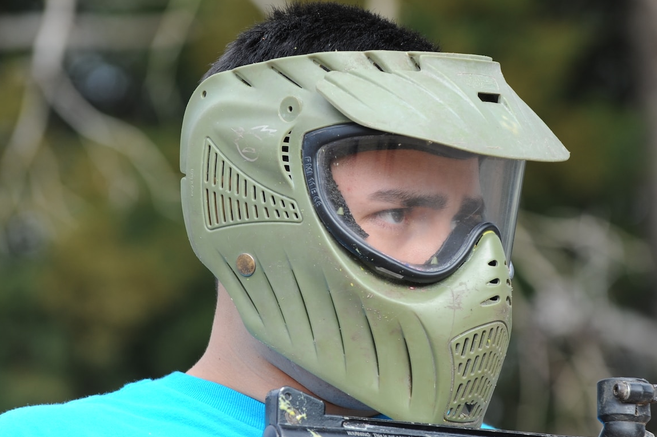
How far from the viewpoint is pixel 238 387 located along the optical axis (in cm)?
414

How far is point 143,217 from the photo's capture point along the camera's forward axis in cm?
1173

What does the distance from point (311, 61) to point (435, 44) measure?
0.84 metres

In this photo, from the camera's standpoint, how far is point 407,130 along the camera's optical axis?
3.77 m

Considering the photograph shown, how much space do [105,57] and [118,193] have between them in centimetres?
302

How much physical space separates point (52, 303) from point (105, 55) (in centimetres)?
400

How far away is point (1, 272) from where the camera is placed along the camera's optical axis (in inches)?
438

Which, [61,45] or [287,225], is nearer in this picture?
[287,225]

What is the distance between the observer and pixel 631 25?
13.5 m

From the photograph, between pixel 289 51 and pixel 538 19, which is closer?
pixel 289 51

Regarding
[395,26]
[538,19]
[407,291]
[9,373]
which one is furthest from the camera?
[538,19]

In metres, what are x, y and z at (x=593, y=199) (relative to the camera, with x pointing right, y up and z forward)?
(1.64, 0.12, 13.98)

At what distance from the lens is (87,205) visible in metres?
11.5

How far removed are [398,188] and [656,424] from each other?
11956 mm

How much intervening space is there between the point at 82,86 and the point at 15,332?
4.29m

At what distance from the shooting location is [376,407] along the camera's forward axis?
3782 millimetres

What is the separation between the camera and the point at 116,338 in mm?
11521

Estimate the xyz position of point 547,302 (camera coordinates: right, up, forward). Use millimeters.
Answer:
(1112, -428, 11520)

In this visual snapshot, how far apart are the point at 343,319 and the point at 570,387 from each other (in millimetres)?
9136

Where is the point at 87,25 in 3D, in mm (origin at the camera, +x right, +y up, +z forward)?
(-1404, 1123, 13281)

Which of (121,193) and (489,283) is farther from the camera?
(121,193)

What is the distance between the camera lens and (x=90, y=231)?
11.0 meters

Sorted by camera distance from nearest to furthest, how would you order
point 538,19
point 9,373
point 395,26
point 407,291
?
point 407,291
point 395,26
point 9,373
point 538,19
